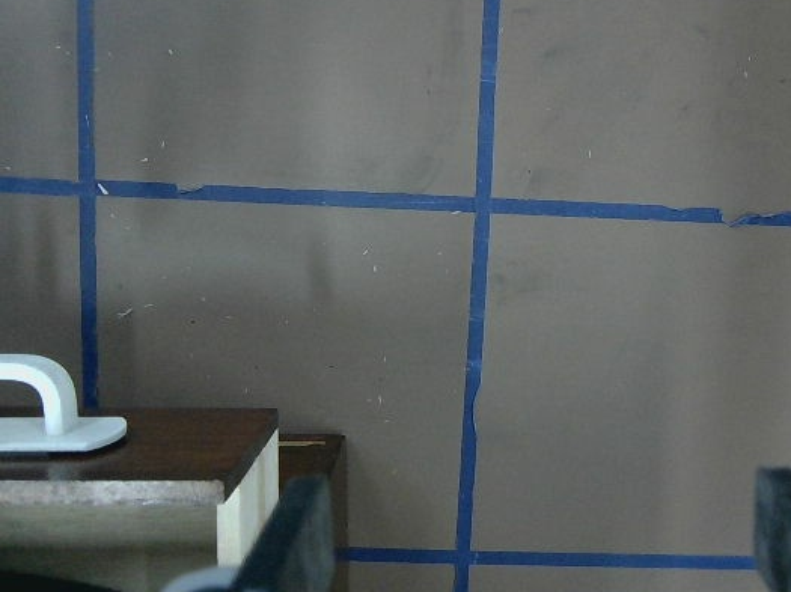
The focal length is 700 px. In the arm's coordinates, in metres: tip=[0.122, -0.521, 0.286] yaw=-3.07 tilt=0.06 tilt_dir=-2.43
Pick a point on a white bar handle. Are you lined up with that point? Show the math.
White bar handle: pixel (41, 372)
Going straight down, the gripper lands at: (487, 292)
Gap right in the picture ≈ -0.210 m
Gap up in the picture ≈ -0.014 m
Picture right, in the arm's axes = (cos(yaw), sin(yaw)) = (cos(-3.07), sin(-3.07)) = (-0.997, -0.072)
Picture up, in the arm's axes = (-sin(yaw), cos(yaw)) = (0.072, -0.997)
Move = gap right × picture right + gap up × picture up = -0.210 × (-0.997, -0.072) + (-0.014) × (0.072, -0.997) = (0.208, 0.029) m
Goal = tip + move = (0.122, -0.521) + (0.208, 0.029) = (0.330, -0.492) m
Length of the move = √(0.208² + 0.029²) = 0.210 m
Lined up (within 0.02 m)? 0.210 ≥ 0.02, so no
